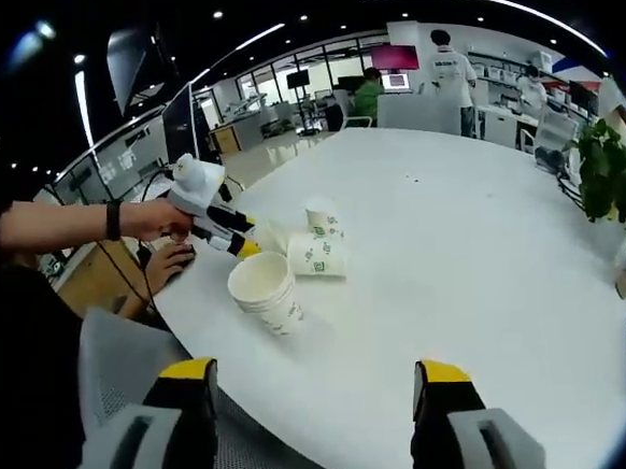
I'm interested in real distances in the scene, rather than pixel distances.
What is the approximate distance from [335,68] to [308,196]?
190.69 inches

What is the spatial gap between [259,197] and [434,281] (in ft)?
1.716

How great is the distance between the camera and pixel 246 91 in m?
5.054

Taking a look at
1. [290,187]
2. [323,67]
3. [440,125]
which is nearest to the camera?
[290,187]

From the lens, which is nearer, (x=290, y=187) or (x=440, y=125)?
(x=290, y=187)

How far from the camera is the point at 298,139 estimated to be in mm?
4128

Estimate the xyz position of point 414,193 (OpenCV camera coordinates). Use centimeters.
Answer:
(24.2, -10.3, 49.6)

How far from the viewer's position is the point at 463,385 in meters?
0.060

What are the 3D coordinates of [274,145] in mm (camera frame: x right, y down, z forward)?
(-746, -1757, 4164)

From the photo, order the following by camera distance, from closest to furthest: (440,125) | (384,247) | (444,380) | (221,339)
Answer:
1. (444,380)
2. (221,339)
3. (384,247)
4. (440,125)

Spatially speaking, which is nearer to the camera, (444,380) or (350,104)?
(444,380)

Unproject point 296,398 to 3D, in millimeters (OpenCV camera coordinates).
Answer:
(-20, 188, 209)

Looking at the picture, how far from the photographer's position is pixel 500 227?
0.343 meters

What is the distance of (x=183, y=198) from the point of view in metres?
0.271

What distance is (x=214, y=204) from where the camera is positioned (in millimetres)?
360

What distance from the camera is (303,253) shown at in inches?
12.88

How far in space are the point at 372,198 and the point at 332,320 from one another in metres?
0.319

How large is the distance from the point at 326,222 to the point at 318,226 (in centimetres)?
1.5

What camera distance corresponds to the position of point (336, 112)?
3.388m

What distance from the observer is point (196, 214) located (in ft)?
0.964

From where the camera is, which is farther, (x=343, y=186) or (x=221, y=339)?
(x=343, y=186)

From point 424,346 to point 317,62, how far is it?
17.905 feet

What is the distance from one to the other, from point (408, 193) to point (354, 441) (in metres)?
0.501
